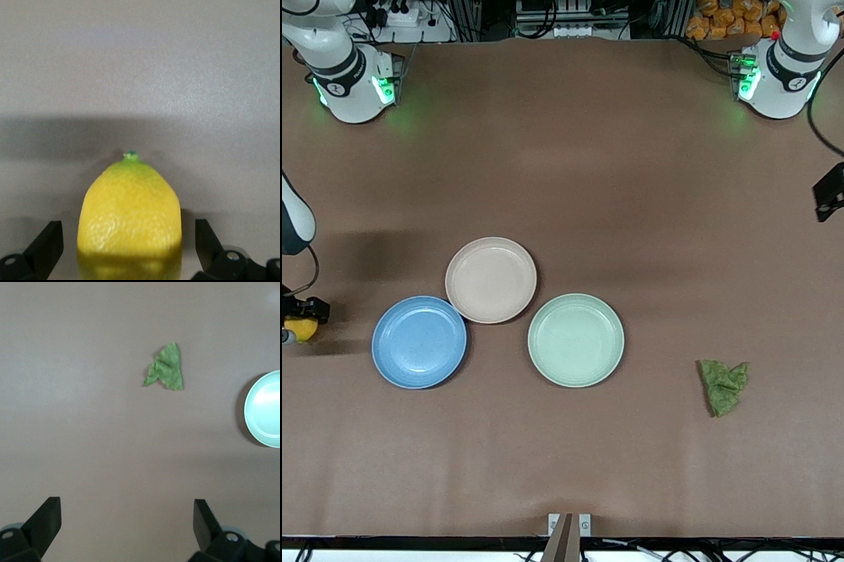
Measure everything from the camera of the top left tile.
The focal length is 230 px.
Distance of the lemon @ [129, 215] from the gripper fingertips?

roughly 62 millimetres

